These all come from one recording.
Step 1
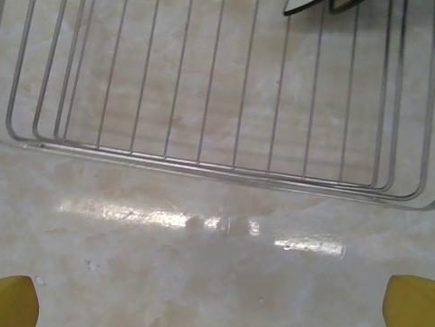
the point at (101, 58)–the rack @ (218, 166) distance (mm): 157
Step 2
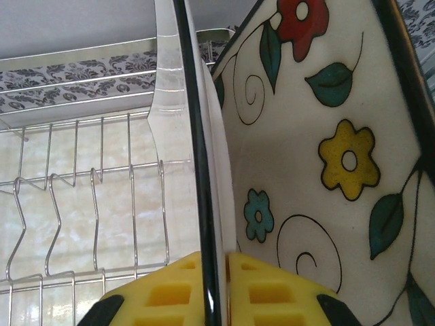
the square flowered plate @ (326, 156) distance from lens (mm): 118
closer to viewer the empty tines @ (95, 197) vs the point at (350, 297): point at (350, 297)
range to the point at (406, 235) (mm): 88
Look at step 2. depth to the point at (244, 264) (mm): 81
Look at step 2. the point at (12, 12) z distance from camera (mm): 188
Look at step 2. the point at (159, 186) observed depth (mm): 302
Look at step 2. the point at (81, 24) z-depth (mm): 205
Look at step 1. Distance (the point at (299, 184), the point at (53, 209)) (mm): 228
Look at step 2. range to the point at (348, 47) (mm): 103
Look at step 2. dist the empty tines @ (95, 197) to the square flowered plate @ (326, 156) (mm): 265
